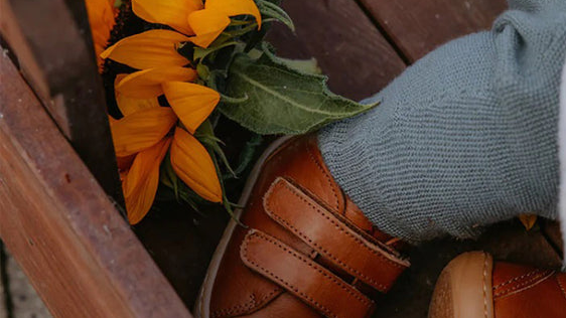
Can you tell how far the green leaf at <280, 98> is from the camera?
683 mm
